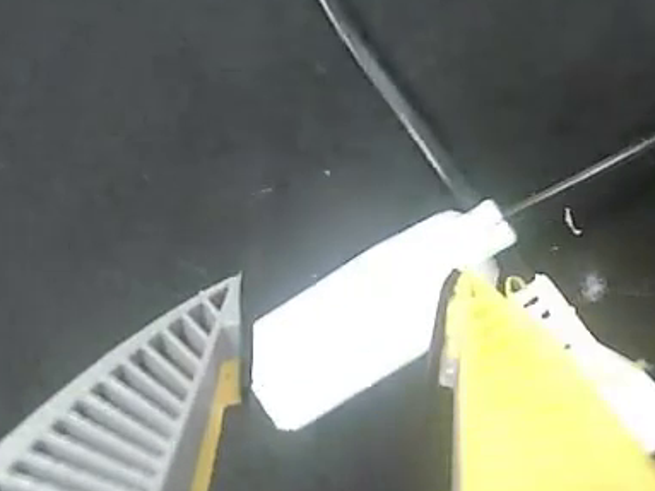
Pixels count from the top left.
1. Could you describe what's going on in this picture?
A bright white, elongated object with a narrower end lies on a dark surface between two gripper fingers. The left finger is grey and ribbed, while yellow shows prominently on the right. Thin lines or strips meet near the narrow end of the white object.
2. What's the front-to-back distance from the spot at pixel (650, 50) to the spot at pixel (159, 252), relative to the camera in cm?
3.2
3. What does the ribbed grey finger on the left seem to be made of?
Plastic or a rubbery material
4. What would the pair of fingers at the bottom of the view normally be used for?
They are normally used for gripping and picking up objects.
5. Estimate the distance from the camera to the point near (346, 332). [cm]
14.6
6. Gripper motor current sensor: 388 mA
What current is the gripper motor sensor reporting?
388 mA
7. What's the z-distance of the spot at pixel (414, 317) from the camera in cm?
14.3
